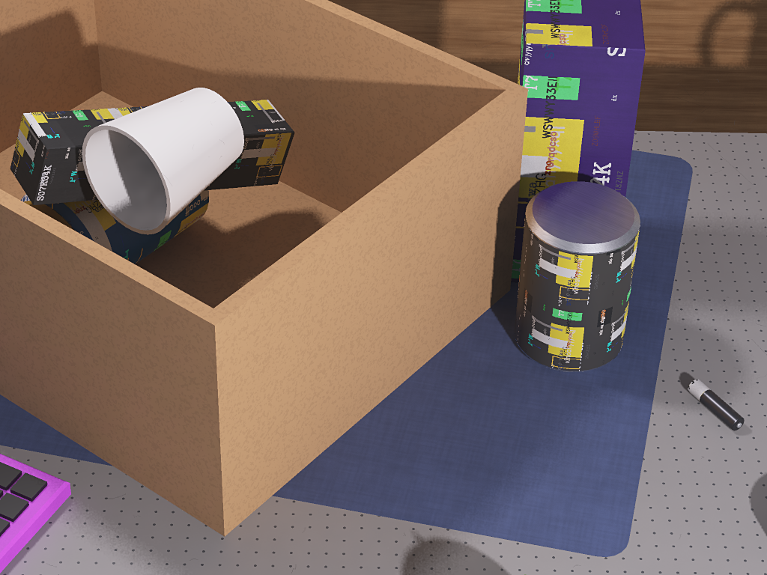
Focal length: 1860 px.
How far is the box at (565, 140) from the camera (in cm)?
124.0
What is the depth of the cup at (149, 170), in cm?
118.6
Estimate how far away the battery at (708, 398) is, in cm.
124.9
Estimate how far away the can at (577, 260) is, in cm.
124.3
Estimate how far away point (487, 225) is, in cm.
123.5
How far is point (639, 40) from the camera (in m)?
1.19
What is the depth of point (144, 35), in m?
1.41
